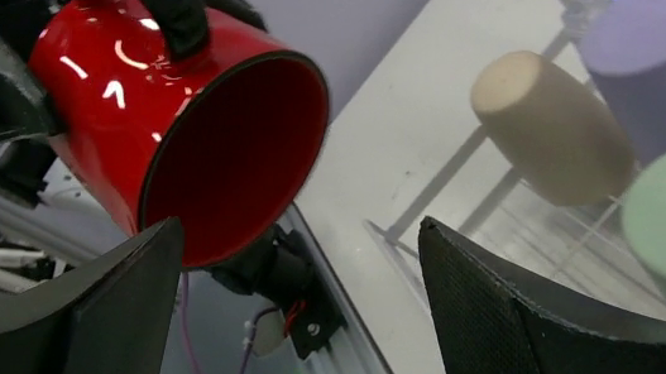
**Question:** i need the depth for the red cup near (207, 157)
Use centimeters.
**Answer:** around 20.5 cm

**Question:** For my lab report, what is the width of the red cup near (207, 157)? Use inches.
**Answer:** around 2.9 in

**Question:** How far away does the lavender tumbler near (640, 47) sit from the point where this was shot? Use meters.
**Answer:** around 0.228 m

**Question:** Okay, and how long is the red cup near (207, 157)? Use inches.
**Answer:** around 4.2 in

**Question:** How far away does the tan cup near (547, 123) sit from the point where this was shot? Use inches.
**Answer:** around 12.2 in

